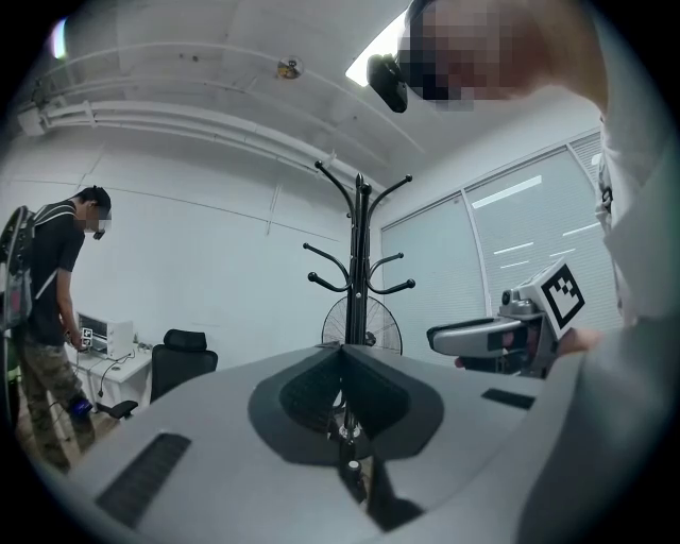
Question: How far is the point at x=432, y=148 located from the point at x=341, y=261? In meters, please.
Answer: 1.852 m

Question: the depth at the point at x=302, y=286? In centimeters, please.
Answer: 162.0 cm

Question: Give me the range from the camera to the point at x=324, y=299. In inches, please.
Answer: 67.5 in

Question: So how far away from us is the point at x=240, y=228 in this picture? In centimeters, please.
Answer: 139.7 cm

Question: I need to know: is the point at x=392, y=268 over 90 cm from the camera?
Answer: yes

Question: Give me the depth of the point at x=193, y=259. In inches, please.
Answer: 44.1 in

